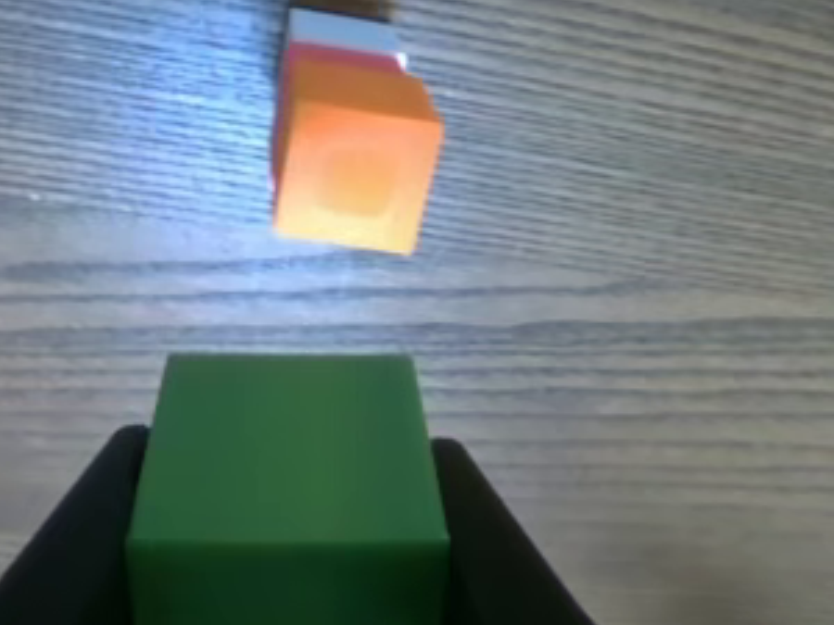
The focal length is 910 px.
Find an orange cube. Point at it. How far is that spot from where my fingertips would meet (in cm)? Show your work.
Where the fingertips would meet: at (287, 483), depth ~ 9.9 cm
Orange cube: at (360, 129), depth ~ 15.5 cm
Forward = object depth - fingertip depth = 15.5 - 9.9 = 5.6 cm
Right of the fingertips ~ 1.2 cm
Down from the fingertips ~ -4.3 cm
Total distance = sqrt(forward**2 + right**2 + down**2) = sqrt(5.6**2 + 1.2**2 + (-4.3)**2) = 7.2 cm
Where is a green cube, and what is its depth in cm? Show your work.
Position in the image: (284, 529)
Edges: (132, 525), (443, 525)
Size in the image = 443 - 132 = 311 px
True size ~ 2.5 cm
Depth = focal length * true size / size in the image = 910 * 2.5 / 311 = 7.3 cm
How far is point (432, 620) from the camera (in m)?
0.074
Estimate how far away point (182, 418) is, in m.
0.083
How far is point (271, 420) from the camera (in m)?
0.084
